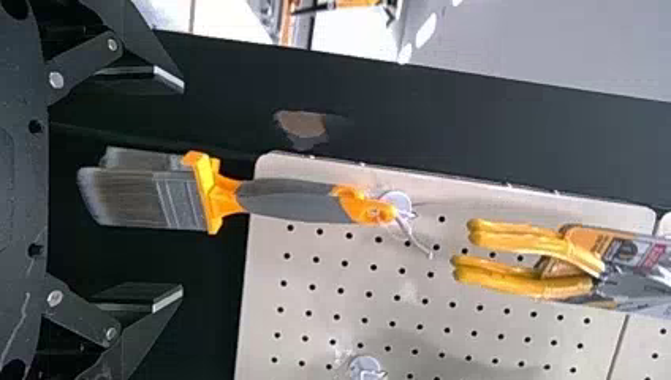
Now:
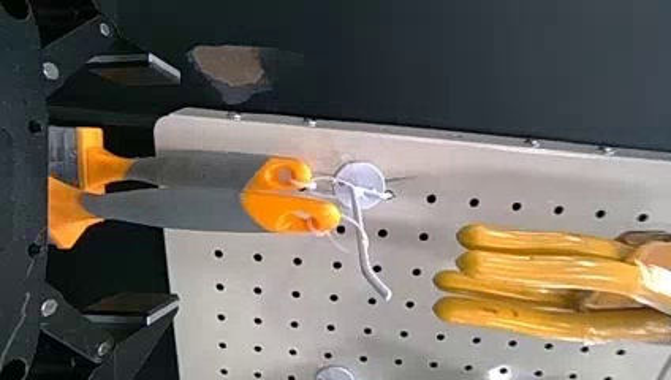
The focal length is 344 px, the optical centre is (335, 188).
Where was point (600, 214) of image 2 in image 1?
hidden
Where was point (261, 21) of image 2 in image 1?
[328, 97]
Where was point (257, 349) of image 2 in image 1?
[304, 338]
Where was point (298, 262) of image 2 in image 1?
[345, 264]
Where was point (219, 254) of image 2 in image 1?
[287, 256]
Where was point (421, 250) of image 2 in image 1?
[434, 257]
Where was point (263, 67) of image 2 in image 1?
[324, 127]
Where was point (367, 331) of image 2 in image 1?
[392, 324]
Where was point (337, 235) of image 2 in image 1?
[375, 244]
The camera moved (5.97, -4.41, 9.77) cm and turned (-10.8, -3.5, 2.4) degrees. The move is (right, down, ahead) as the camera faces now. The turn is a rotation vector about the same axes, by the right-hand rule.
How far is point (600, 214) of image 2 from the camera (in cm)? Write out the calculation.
In image 1: hidden, so can't triangulate
Depth by eye ≈ 23.4 cm
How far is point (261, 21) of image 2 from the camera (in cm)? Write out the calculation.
In image 1: (328, 97)
Lens distortion: small
With the camera's turn undone = (328, 97) rotated by (10.8, 3.5, -2.4) degrees = (344, 23)
Disparity in x = 344 − 261 = 83 px
Pixels from centre = 344 − 335 = 9 px
Depth = (focal length × move right − pixels from centre × move ahead) / disparity = (344 × 5.97 − 9 × 9.77) / 83 = (2053.68 − 87.93) / 83 = 1965.75 / 83 = 23.7 cm
